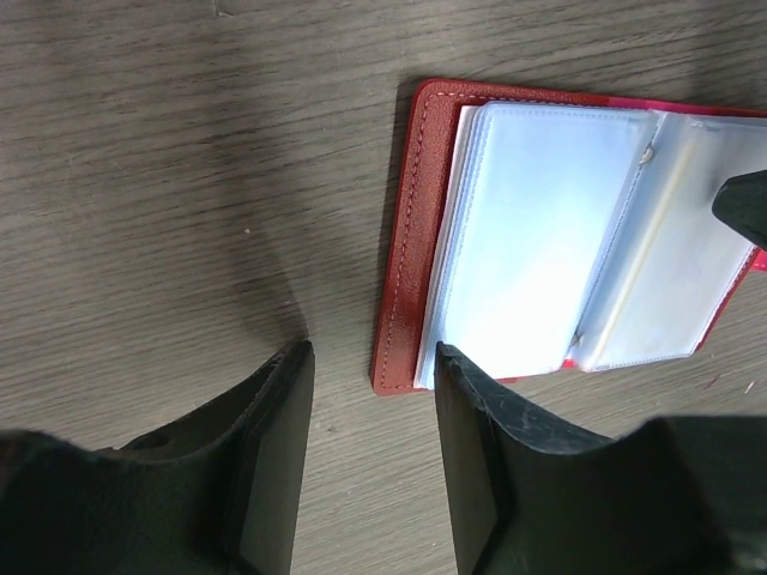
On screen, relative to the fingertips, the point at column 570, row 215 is higher.
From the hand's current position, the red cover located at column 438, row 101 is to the right.
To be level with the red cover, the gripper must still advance 3.2cm.
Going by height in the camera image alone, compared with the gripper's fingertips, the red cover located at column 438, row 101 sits higher.
